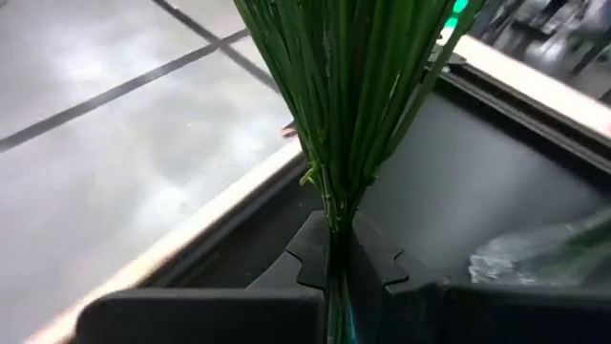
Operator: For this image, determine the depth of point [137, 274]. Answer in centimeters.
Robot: 26 cm
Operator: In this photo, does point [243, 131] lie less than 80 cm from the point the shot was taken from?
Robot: nope
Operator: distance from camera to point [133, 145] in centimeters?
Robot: 139 cm
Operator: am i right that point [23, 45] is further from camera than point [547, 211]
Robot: yep
